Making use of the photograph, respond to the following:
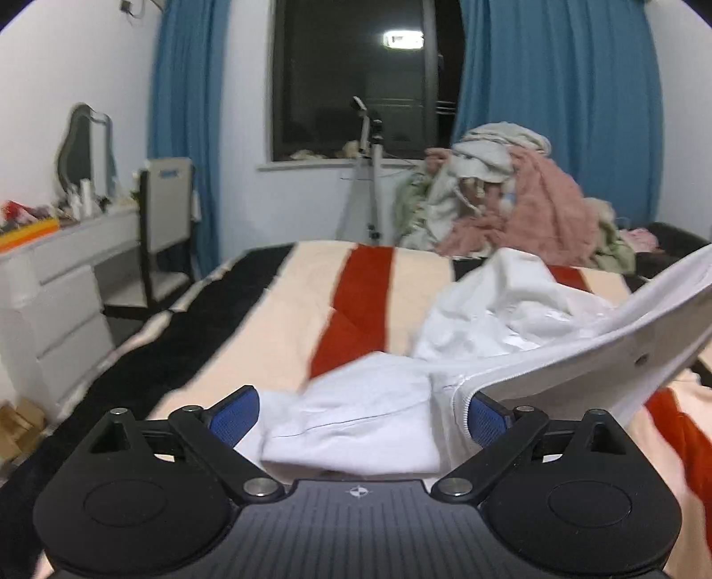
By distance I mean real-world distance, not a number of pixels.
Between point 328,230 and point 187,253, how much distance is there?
742 mm

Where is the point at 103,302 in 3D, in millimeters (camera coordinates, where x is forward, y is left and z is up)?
(1103, 1093, 41)

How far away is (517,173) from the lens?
103.8 cm

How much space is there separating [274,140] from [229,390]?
1.730 meters

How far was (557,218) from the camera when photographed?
102.0 cm

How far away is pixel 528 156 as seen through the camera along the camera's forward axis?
3.364 ft

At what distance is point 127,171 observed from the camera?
53.41 inches

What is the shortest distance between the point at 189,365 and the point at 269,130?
165.8cm

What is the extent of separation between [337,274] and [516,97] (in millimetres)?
1521

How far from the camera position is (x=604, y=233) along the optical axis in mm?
1108

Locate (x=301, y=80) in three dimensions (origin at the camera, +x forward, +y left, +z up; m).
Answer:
(1.496, 0.324, 1.286)

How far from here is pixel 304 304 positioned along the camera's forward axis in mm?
456

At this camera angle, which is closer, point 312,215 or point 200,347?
point 200,347

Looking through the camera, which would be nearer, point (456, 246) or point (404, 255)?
point (404, 255)

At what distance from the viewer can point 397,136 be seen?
63.11 inches

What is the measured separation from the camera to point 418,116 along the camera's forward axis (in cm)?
155.0
